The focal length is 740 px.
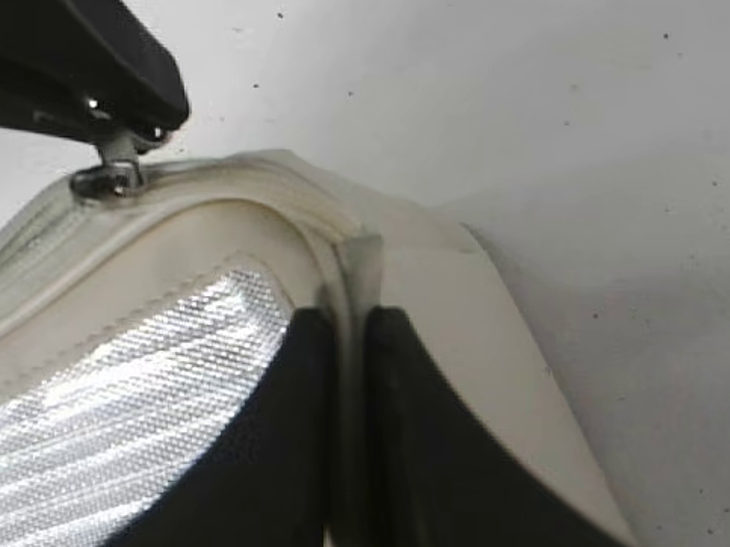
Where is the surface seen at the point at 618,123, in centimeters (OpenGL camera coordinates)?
(7.7, 4.6, -22.5)

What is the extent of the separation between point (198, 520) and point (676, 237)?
7.42 inches

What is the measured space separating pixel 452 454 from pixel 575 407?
161 mm

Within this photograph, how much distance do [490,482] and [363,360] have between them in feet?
0.130

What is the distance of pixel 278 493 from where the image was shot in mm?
74

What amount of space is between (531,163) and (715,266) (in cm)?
6.1

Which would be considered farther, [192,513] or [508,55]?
[508,55]

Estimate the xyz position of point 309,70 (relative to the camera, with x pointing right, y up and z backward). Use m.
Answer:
(-0.020, 0.071, -0.255)

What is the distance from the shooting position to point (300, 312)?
11.9 cm

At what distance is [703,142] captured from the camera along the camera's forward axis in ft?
0.715

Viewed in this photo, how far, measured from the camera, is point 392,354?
103 millimetres

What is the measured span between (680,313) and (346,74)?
13.1 centimetres

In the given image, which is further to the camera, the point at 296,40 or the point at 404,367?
the point at 296,40

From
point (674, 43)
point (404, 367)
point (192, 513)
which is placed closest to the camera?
point (192, 513)

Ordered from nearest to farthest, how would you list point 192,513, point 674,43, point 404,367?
point 192,513, point 404,367, point 674,43

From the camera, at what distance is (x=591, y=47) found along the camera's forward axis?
22.7 cm

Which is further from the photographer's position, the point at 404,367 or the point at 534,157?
the point at 534,157

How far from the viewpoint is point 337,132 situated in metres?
0.252

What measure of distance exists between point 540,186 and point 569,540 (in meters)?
0.178

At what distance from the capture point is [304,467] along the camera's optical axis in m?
0.079

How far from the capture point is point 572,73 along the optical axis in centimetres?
22.9

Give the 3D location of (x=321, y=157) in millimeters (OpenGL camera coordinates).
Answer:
(-15, 40, -254)

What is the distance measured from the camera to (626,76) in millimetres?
224
